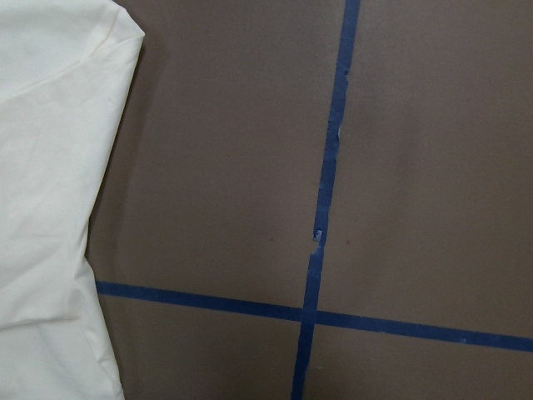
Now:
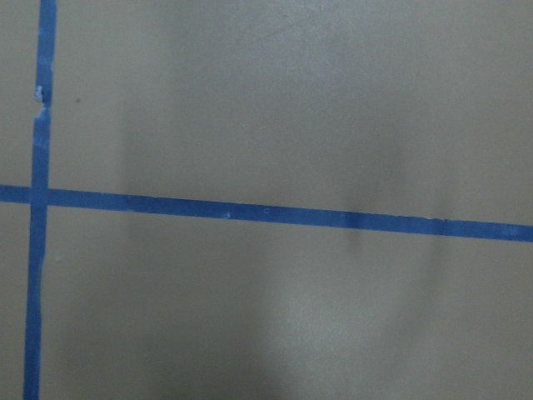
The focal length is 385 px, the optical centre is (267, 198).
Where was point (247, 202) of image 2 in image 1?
[480, 331]
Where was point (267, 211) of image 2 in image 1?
[496, 339]
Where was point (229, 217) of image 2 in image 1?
[465, 341]
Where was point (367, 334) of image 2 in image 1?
out of view
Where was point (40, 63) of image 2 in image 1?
[319, 211]
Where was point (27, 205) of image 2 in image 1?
[299, 323]
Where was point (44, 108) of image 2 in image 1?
[319, 246]
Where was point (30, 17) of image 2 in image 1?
[314, 175]
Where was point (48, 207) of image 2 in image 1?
[315, 325]
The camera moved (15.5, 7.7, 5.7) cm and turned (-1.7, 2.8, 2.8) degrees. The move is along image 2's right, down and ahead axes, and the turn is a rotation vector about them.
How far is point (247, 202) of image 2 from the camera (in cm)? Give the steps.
In image 1: (480, 331)
Lens distortion: small
Corrected for the turn = (480, 331) rotated by (1.7, -2.8, -2.8) degrees = (460, 305)
Shift in x = 460 − 247 = 213 px
Pixels from centre = 460 − 267 = 193 px
Depth = (focal length × move right − pixels from centre × move ahead) ÷ shift = (385 × 15.5 − 193 × 5.7) ÷ 213 = (5967.5 − 1100.1) ÷ 213 = 4867.4 ÷ 213 = 22.9 cm
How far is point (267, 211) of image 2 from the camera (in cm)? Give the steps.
In image 1: (496, 339)
Lens distortion: small
Corrected for the turn = (496, 339) rotated by (1.7, -2.8, -2.8) degrees = (475, 312)
Shift in x = 475 − 267 = 208 px
Pixels from centre = 475 − 267 = 208 px
Depth = (focal length × move right − pixels from centre × move ahead) ÷ shift = (385 × 15.5 − 208 × 5.7) ÷ 208 = (5967.5 − 1185.6) ÷ 208 = 4781.9 ÷ 208 = 23.0 cm
